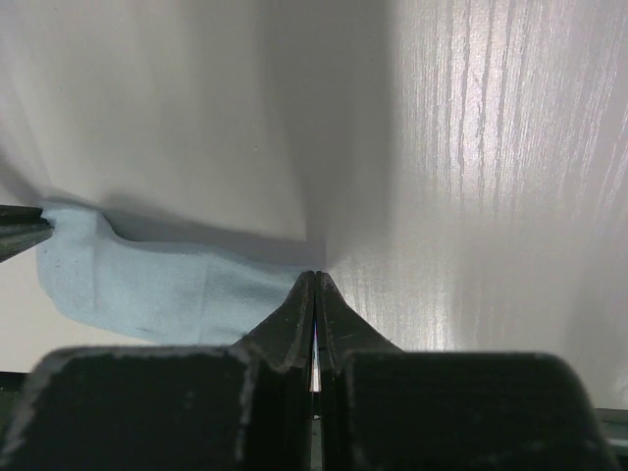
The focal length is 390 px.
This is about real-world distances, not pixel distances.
Distance, point (511, 95) to point (240, 82)? -> 0.084 metres.
Check whether the distance from the camera to point (511, 95) is below 0.27 metres. -> Yes.
Can you tell how far point (221, 82) is from the camera? -> 0.125 metres.
Kindly provide the distance between point (580, 136) and point (166, 381). -> 0.131 metres.
